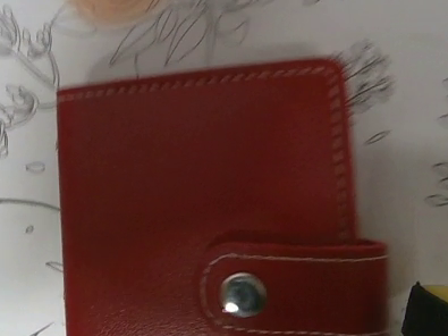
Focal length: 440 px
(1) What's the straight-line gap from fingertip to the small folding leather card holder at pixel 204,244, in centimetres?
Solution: approx. 1.8 cm
